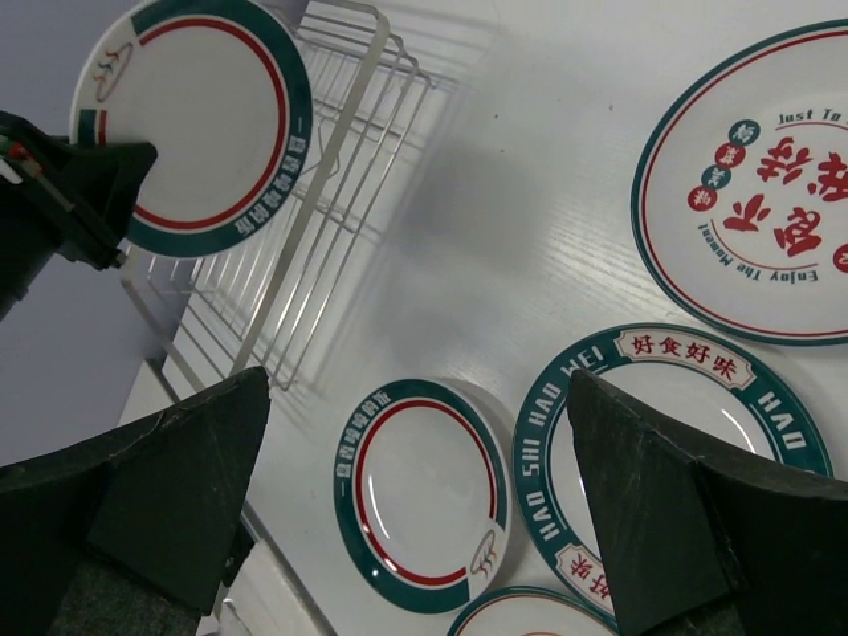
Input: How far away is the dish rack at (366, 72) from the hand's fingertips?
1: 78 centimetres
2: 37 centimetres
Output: 2
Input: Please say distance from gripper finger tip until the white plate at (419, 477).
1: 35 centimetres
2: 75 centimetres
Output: 1
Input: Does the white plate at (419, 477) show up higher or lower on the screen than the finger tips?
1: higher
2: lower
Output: 2
